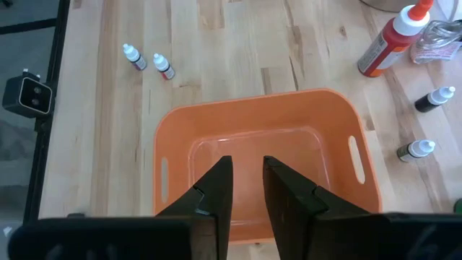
Question: Would pulling the orange-red bottle near column 398, row 35 to the right bring it closer to the centre of the photo?
Answer: No.

Question: From the camera's view, if a tape measure were pulled out from the orange-red bottle near column 398, row 35 to reach the gripper, which way would it extend, left or right?
Answer: Left.

